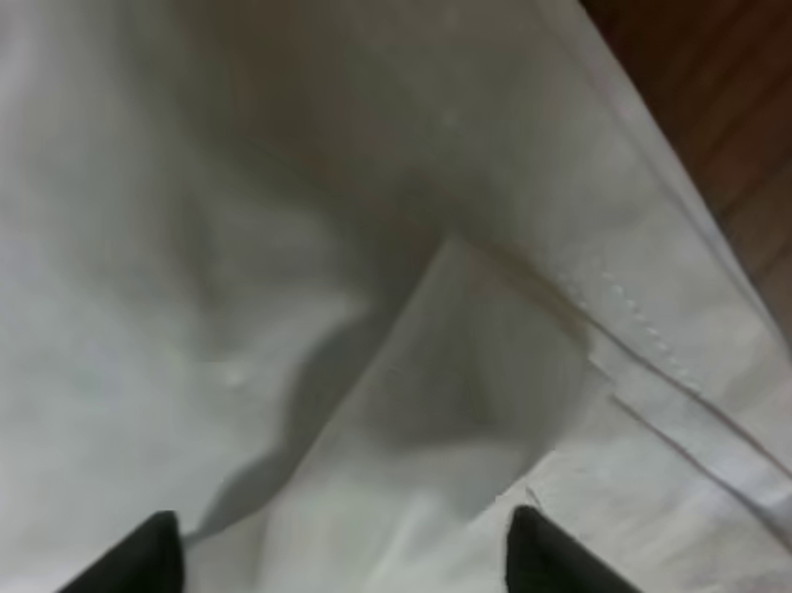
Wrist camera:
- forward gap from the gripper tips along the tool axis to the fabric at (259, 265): 3.1 centimetres.
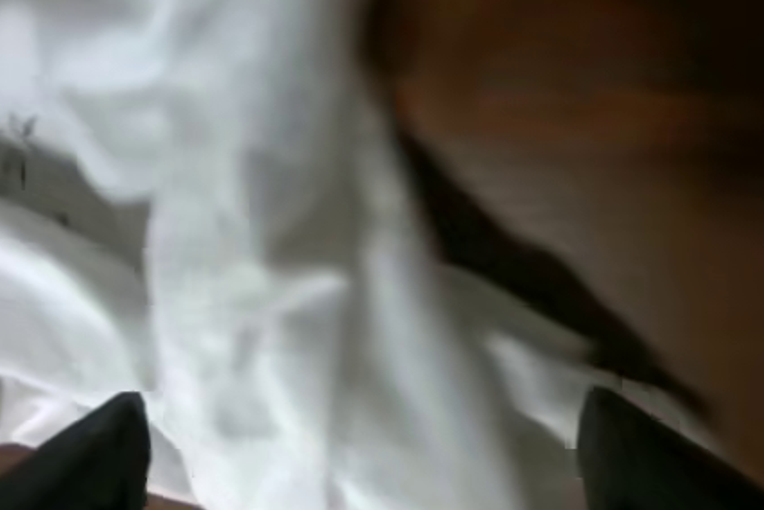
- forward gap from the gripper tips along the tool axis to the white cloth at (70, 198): 9.9 centimetres.
